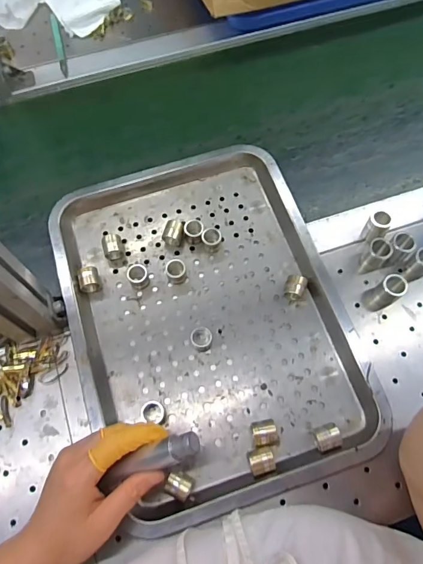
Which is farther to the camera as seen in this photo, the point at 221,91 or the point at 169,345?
the point at 221,91

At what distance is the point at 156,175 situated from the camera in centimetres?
45.7

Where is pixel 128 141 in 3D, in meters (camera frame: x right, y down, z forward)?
(-0.102, -0.173, 0.507)

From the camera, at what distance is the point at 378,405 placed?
364mm

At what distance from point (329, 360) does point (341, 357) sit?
11 mm

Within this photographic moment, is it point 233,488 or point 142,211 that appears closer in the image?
point 233,488

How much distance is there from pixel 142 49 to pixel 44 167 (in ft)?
0.738

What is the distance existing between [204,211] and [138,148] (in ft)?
0.421

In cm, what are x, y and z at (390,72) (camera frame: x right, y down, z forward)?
(23.7, -27.8, 54.8)

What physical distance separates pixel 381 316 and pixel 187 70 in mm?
403

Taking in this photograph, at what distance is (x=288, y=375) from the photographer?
390mm

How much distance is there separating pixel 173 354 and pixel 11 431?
0.160m

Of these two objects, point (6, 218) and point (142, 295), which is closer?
point (142, 295)

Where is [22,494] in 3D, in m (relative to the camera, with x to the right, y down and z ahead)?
(-0.162, 0.182, 0.353)

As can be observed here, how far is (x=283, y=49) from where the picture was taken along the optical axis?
56.7cm

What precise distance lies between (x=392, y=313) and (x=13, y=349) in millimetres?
373

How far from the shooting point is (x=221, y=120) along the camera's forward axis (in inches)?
20.53

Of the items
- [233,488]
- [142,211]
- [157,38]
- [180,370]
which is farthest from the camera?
[157,38]

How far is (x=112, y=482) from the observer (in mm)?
307

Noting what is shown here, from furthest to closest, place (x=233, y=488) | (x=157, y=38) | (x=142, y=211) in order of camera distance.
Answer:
(x=157, y=38), (x=142, y=211), (x=233, y=488)

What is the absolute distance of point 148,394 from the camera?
0.384 meters

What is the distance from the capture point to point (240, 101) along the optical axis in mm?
533

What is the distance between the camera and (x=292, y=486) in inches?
13.41
